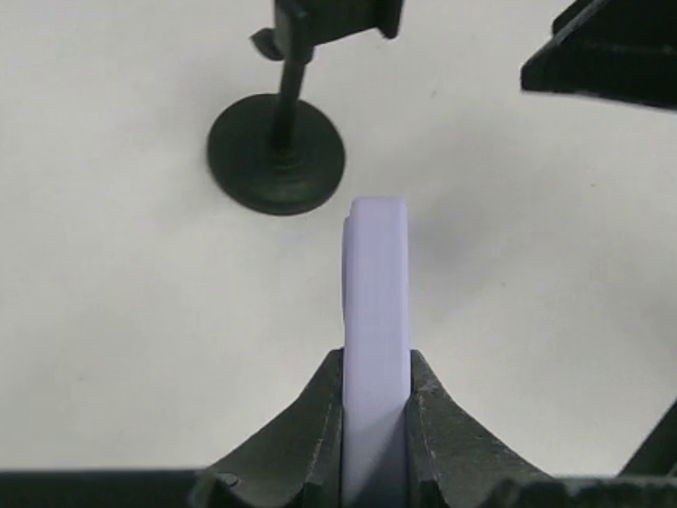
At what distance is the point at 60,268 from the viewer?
0.442 metres

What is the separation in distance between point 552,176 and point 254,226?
0.281 meters

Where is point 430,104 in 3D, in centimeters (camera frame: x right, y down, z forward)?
(8.6, -13.9, 57.9)

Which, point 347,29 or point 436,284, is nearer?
point 347,29

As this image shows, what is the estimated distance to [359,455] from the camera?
10.5 centimetres

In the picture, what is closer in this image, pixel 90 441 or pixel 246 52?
pixel 90 441

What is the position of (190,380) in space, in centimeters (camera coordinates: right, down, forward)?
(-10.0, 8.6, 42.2)

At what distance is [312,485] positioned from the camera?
6.9 cm

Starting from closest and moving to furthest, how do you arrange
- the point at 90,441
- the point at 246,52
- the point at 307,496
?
the point at 307,496
the point at 90,441
the point at 246,52

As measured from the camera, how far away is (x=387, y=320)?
0.382 feet

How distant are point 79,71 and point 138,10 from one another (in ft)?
0.281

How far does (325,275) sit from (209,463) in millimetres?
161

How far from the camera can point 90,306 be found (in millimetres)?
434

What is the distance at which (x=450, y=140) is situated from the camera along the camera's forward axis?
0.564 meters

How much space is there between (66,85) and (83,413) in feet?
0.876

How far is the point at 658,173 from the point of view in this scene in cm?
59.4

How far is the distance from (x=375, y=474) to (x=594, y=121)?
0.588 m

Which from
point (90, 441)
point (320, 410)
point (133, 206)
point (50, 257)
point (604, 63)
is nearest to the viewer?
point (320, 410)

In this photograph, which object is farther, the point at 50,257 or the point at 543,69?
the point at 50,257

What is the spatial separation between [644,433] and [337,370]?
438mm

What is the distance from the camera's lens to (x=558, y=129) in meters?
0.595

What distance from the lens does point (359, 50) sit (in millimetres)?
593

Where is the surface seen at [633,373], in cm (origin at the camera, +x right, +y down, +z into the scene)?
(24.6, 10.0, 49.0)
